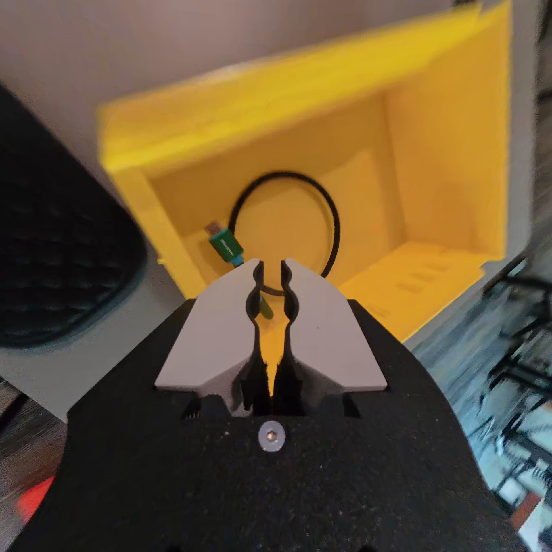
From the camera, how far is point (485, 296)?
1.900 m
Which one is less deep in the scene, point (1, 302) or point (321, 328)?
point (321, 328)
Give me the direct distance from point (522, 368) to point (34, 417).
3.493 m
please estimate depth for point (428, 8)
0.256 m
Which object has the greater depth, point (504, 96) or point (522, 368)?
point (522, 368)
